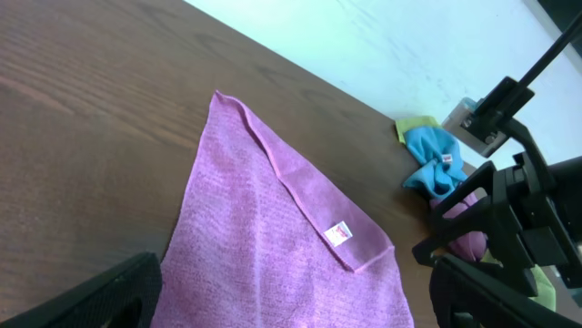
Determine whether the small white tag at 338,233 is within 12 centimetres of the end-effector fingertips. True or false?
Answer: false
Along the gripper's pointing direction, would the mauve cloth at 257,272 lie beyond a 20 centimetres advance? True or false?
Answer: false
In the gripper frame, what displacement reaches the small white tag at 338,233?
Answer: right 5.7 centimetres; down 16.7 centimetres; forward 22.3 centimetres
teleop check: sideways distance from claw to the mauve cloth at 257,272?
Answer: left 3.2 centimetres
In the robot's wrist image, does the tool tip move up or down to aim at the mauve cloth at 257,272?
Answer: down
